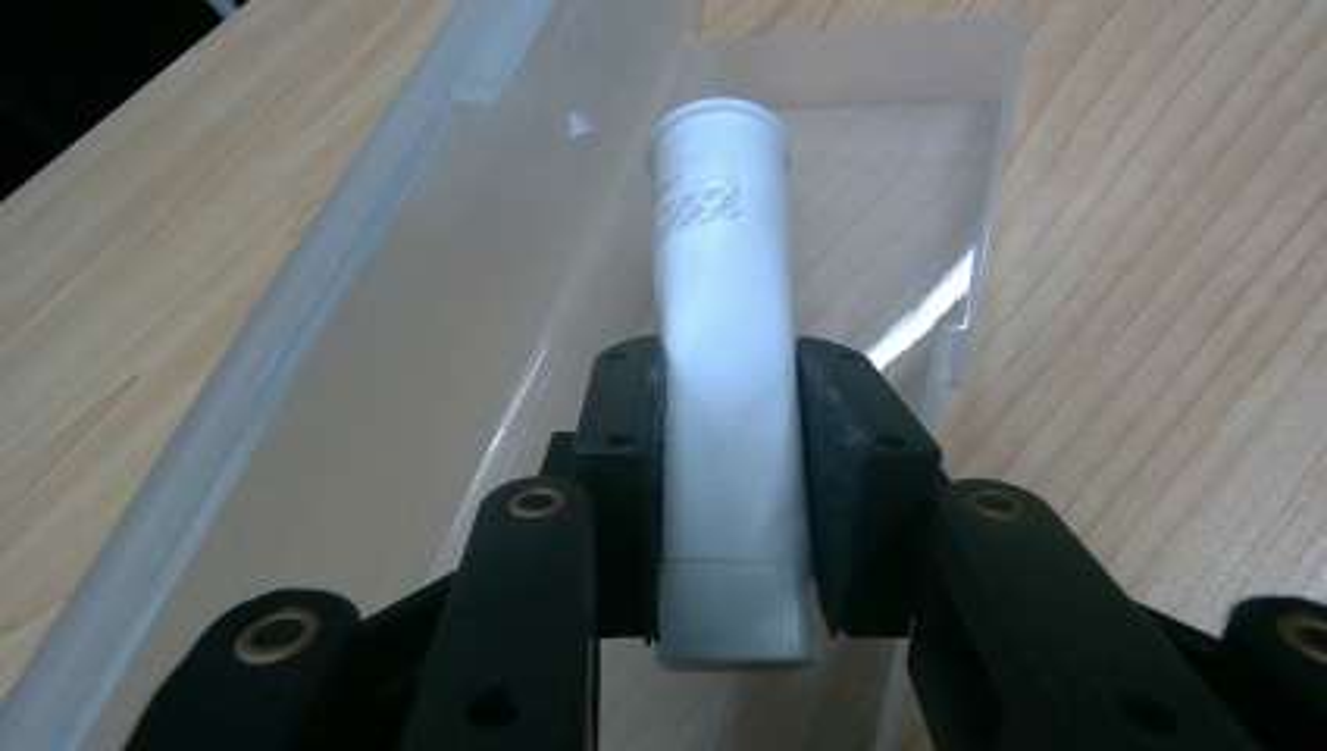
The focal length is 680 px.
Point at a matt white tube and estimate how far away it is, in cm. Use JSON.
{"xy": [721, 361], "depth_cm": 9.5}
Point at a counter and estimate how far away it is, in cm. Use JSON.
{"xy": [1159, 236], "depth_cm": 12.4}
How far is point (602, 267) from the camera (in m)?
0.150
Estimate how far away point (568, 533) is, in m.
0.068
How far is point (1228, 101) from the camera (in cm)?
13.2
